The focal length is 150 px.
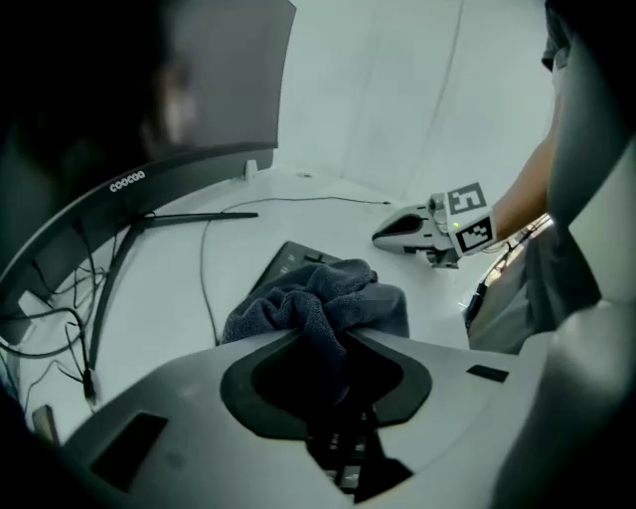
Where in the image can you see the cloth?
[319, 297]

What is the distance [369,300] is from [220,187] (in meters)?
0.44

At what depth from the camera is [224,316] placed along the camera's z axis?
0.428ft

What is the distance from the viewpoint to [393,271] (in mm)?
231

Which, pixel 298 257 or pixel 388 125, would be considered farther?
pixel 388 125

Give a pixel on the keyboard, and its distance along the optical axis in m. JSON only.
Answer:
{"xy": [289, 261], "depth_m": 0.177}

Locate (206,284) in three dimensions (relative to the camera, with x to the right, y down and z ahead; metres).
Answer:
(-0.132, 0.035, 0.150)

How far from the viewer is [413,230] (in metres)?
0.25

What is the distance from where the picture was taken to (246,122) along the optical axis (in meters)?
0.20

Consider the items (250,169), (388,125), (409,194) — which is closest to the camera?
(250,169)

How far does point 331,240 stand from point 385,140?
536 mm

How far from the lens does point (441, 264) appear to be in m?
0.24

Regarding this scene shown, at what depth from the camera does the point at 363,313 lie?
106 millimetres

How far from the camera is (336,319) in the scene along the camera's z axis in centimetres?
10.2

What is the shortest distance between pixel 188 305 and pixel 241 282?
0.215 feet

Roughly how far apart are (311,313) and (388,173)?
65.9 cm

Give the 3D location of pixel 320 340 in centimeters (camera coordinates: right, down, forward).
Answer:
(0.1, 6.0, 9.7)

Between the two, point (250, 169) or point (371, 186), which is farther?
point (371, 186)

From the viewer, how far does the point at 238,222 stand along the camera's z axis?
0.808ft
